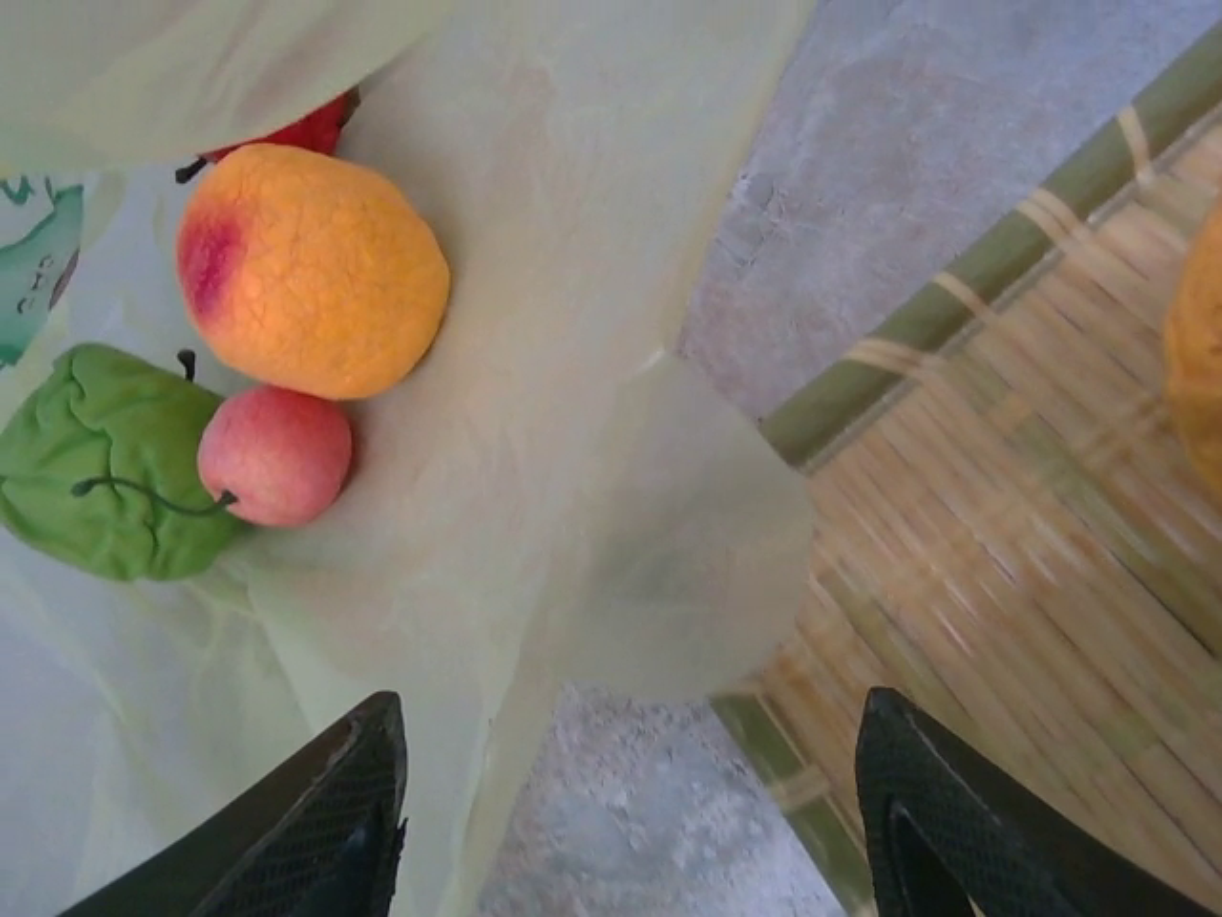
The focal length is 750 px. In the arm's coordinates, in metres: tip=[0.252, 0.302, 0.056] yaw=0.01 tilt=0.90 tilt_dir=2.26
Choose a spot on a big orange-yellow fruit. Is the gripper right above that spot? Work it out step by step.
Big orange-yellow fruit: pixel (316, 268)
Where the gripper would land: (739, 711)
Gap right in the picture ≈ -0.093 m
Gap up in the picture ≈ 0.093 m
Picture right, in the arm's axes = (cos(yaw), sin(yaw)) = (cos(0.01), sin(0.01)) = (1.000, 0.010)
Picture up, in the arm's axes = (-sin(yaw), cos(yaw)) = (-0.010, 1.000)
Move = gap right × picture right + gap up × picture up = -0.093 × (1.000, 0.010) + 0.093 × (-0.010, 1.000) = (-0.094, 0.092) m
New position = tip + move = (0.252, 0.302) + (-0.094, 0.092) = (0.158, 0.394) m
Distance to move = √((-0.094)² + 0.092²) = 0.132 m
Lined up (within 0.02 m)? 0.132 ≥ 0.02, so no
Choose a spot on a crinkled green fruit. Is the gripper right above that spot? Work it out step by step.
Crinkled green fruit: pixel (105, 459)
Where the gripper would land: (739, 711)
Gap right in the picture ≈ -0.174 m
Gap up in the picture ≈ 0.057 m
Picture right, in the arm's axes = (cos(yaw), sin(yaw)) = (cos(0.01), sin(0.01)) = (1.000, 0.010)
Picture up, in the arm's axes = (-sin(yaw), cos(yaw)) = (-0.010, 1.000)
Move = gap right × picture right + gap up × picture up = -0.174 × (1.000, 0.010) + 0.057 × (-0.010, 1.000) = (-0.175, 0.055) m
New position = tip + move = (0.252, 0.302) + (-0.175, 0.055) = (0.077, 0.357) m
Distance to move = √((-0.175)² + 0.055²) = 0.183 m
Lined up (within 0.02 m)? 0.183 ≥ 0.02, so no
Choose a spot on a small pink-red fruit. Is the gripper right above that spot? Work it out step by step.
Small pink-red fruit: pixel (277, 455)
Where the gripper would land: (739, 711)
Gap right in the picture ≈ -0.133 m
Gap up in the picture ≈ 0.056 m
Picture right, in the arm's axes = (cos(yaw), sin(yaw)) = (cos(0.01), sin(0.01)) = (1.000, 0.010)
Picture up, in the arm's axes = (-sin(yaw), cos(yaw)) = (-0.010, 1.000)
Move = gap right × picture right + gap up × picture up = -0.133 × (1.000, 0.010) + 0.056 × (-0.010, 1.000) = (-0.134, 0.055) m
New position = tip + move = (0.252, 0.302) + (-0.134, 0.055) = (0.118, 0.357) m
Distance to move = √((-0.134)² + 0.055²) = 0.145 m
Lined up (within 0.02 m)? 0.145 ≥ 0.02, so no
